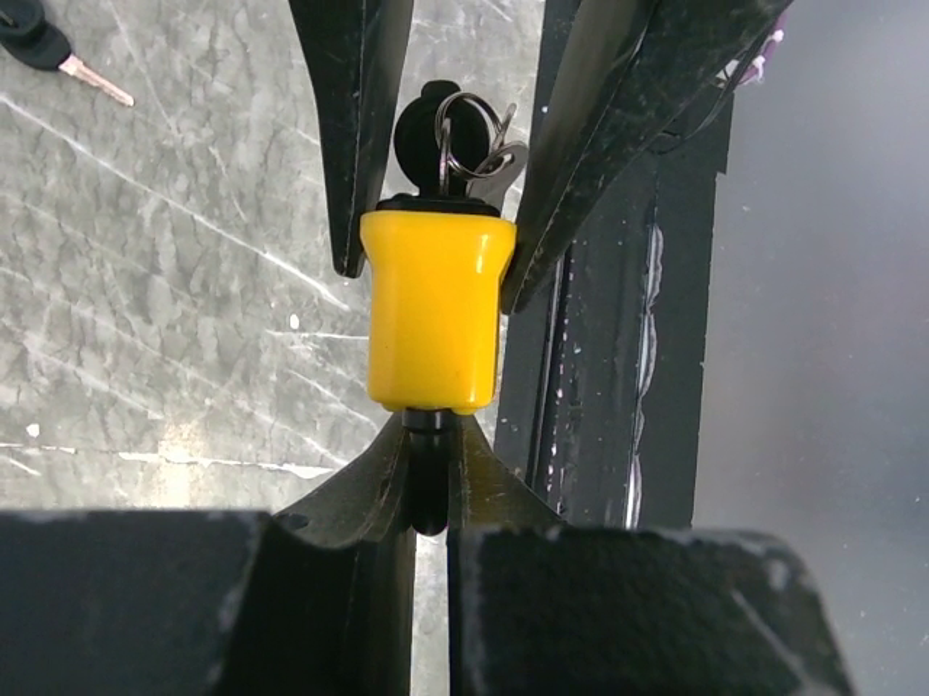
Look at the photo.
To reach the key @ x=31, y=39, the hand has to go left.
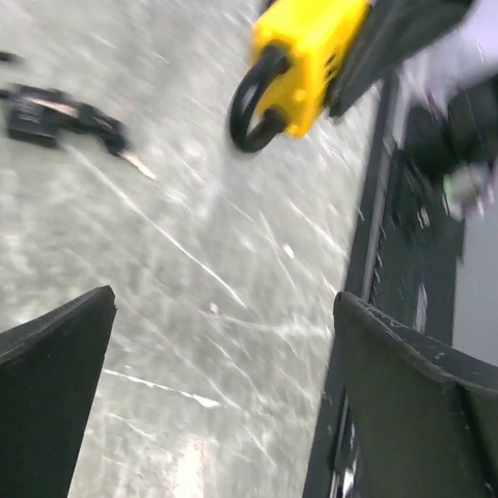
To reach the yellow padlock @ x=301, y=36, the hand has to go right.
